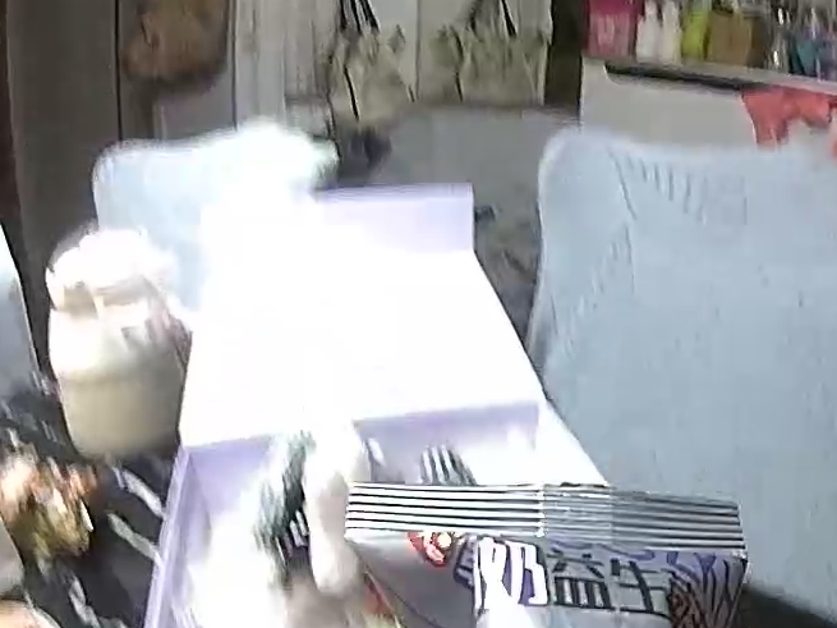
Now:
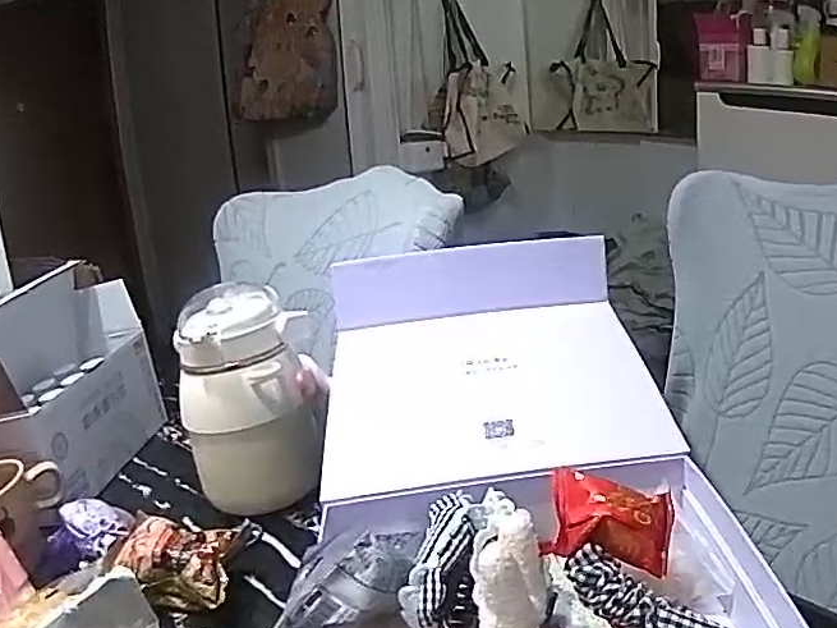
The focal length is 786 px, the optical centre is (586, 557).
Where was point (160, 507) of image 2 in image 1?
[26, 449]
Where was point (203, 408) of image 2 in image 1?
[72, 352]
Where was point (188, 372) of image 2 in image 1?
[58, 315]
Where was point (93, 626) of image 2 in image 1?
out of view
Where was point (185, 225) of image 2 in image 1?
[66, 174]
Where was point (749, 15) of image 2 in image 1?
out of view
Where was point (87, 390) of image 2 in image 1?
out of view
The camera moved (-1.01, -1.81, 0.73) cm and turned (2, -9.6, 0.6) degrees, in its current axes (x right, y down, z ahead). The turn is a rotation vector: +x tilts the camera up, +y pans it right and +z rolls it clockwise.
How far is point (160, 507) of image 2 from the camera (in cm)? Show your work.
Same point in image 1: (26, 449)
Lens distortion: too large to triangulate
Depth ≈ 56.8 cm
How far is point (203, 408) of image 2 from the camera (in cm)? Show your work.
Same point in image 1: (72, 352)
Lens distortion: too large to triangulate
Depth ≈ 48.5 cm
